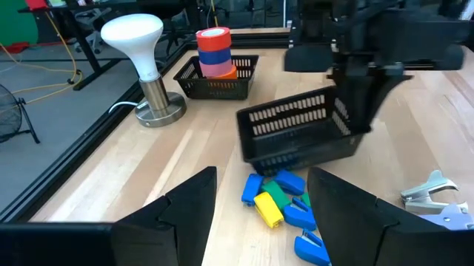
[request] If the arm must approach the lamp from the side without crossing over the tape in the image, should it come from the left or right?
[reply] left
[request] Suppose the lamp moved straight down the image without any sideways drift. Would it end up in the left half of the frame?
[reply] yes
